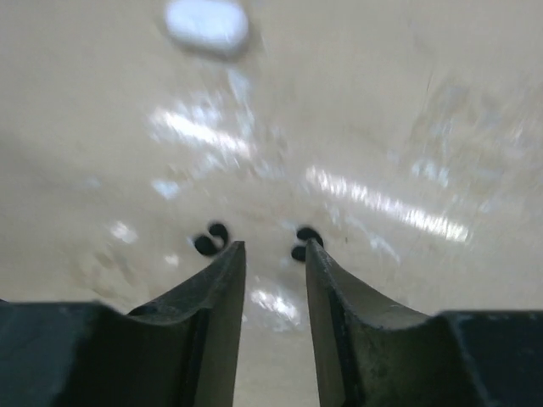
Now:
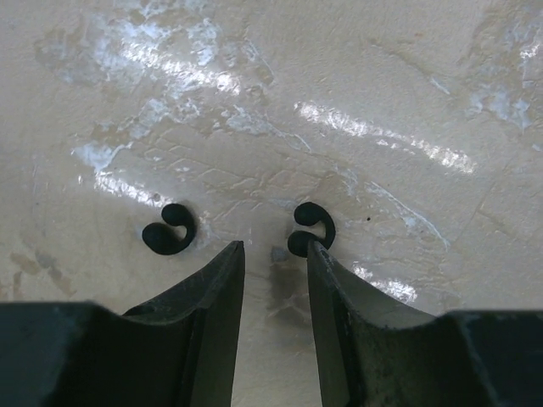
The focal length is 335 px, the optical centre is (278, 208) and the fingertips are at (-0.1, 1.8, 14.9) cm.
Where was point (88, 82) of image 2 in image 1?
[168, 140]
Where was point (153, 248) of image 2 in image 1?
[198, 252]
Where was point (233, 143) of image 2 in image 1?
[259, 186]
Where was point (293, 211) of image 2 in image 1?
[296, 232]
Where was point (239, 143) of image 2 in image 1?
[263, 186]
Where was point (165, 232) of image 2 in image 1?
[208, 242]
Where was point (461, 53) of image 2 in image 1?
[405, 138]
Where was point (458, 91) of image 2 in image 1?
[404, 161]
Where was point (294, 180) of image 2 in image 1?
[298, 211]
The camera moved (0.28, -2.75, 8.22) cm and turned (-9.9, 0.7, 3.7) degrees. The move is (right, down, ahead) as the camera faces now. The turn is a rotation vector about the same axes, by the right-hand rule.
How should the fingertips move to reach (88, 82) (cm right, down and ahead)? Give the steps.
Match in image 1: (168, 140)
Lens distortion: small
Corrected for the turn = (168, 140) rotated by (9.9, -0.7, -3.7) degrees = (151, 84)
Disparity in x = 151 - 88 = 63 px
Pixels from centre = 151 - 278 = -127 px
Depth = (focal length * move right - pixels from centre * move ahead) / disparity = (335 * 0.28 - (-127) * 8.22) / 63 = (93.8 - (-1043.94)) / 63 = 1137.74 / 63 = 18.1 cm
Right of the camera ~ -10.4 cm
Down from the camera ~ -6.9 cm
Offset = (right, down, depth) - fingertips = (-10.4, -6.9, 18.1) - (-0.1, 1.8, 14.9) = (-10.3, -8.7, 3.2) cm
Between the fingers? no
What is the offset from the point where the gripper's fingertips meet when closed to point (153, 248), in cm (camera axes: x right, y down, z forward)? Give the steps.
Match in image 1: (198, 252)
Lens distortion: small
Corrected for the turn = (198, 252) rotated by (9.9, -0.7, -3.7) degrees = (196, 199)
Disparity in y = 199 - 248 = -49 px
Pixels from centre = 199 - 208 = -9 px
Depth = (focal length * move down - pixels from centre * move ahead) / disparity = (335 * (-2.75) - (-9) * 8.22) / (-49) = (-921.25 - (-73.98)) / (-49) = -847.27 / (-49) = 17.3 cm
Right of the camera = (x - centre x) * depth / focal length = (153 - 278) * 17.3 / 335 = -6.5 cm
Down from the camera = (y - centre y) * depth / focal length = (248 - 208) * 17.3 / 335 = 2.1 cm
Offset = (right, down, depth) - fingertips = (-6.5, 2.1, 17.3) - (-0.1, 1.8, 14.9) = (-6.4, 0.3, 2.4) cm
Between the fingers? no
